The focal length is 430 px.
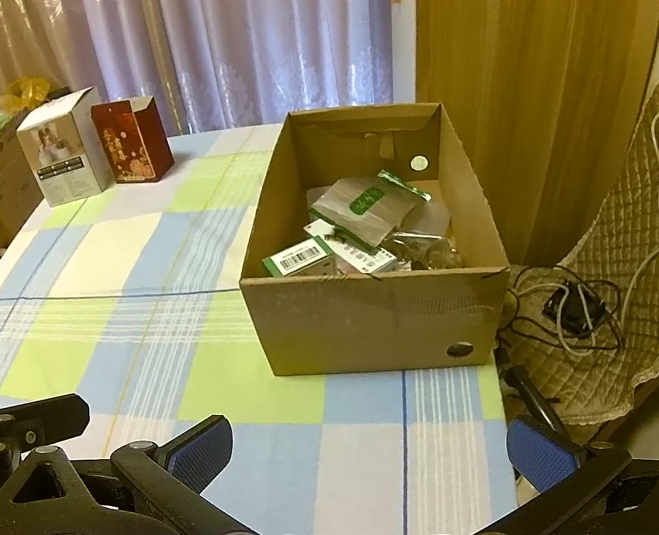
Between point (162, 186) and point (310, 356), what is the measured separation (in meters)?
0.490

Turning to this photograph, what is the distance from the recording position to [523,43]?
0.678 metres

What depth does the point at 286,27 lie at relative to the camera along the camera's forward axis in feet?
4.766

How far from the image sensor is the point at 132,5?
130.2cm

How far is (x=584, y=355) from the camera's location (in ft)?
2.389

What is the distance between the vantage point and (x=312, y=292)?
33.4 centimetres

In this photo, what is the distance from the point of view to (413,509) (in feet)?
0.996

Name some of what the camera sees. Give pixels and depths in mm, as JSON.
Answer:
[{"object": "small green barcoded carton", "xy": [300, 259], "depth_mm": 362}]

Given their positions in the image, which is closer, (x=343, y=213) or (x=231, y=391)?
(x=231, y=391)

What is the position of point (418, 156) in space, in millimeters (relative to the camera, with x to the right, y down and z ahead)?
(126, -162, 607)

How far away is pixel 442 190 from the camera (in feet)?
1.975

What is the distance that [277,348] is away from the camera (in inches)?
15.15

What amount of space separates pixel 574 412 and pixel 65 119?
3.424 feet

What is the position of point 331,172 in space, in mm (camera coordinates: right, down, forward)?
(2, -140, 629)

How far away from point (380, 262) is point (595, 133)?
689 millimetres

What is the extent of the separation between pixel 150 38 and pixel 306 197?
129.9 cm

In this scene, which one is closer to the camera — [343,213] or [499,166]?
[343,213]
